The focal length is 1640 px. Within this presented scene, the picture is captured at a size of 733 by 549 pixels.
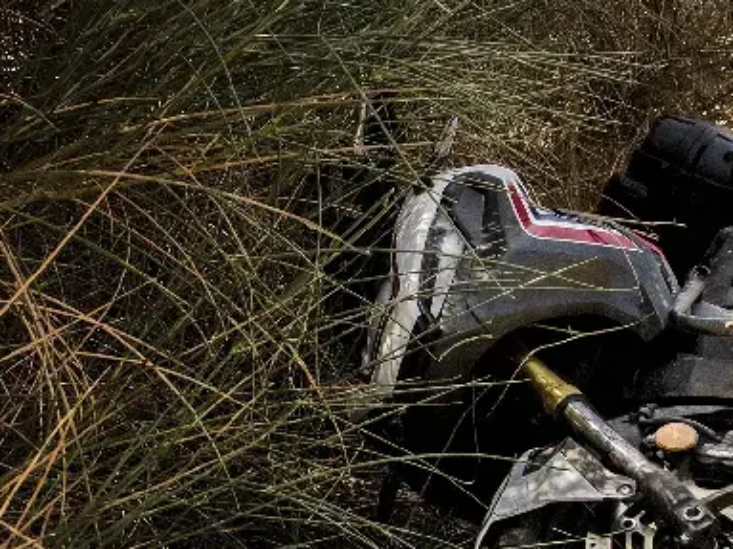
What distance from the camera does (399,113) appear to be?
3317mm

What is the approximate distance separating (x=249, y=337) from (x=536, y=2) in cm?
244

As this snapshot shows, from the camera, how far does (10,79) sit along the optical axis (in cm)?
276

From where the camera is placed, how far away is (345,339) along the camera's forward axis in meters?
3.43

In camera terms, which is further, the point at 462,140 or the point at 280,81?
the point at 462,140

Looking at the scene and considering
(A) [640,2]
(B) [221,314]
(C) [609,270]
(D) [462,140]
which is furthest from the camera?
(A) [640,2]

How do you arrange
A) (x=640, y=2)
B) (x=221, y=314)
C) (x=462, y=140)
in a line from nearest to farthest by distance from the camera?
1. (x=221, y=314)
2. (x=462, y=140)
3. (x=640, y=2)

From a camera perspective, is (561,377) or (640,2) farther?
(640,2)

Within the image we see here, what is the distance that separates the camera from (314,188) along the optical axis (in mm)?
3379

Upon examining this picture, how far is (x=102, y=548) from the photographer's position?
262 cm

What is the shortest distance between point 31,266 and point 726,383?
142cm

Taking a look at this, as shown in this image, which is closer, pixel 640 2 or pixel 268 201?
pixel 268 201

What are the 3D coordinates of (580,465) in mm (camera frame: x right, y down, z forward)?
(392, 351, 2994)

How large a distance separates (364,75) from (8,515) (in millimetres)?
985

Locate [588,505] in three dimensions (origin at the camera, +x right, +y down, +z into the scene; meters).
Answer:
(0.41, 0.42, 2.99)

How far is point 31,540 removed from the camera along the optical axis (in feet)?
7.39

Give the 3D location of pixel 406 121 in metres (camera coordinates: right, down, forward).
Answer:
(0.08, -0.32, 3.44)

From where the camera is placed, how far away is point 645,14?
23.3 ft

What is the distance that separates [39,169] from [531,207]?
1.17 m

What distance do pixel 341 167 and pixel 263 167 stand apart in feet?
0.73

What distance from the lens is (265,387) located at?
271 cm

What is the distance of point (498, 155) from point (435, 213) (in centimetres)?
114

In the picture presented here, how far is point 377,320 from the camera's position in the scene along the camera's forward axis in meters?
3.20
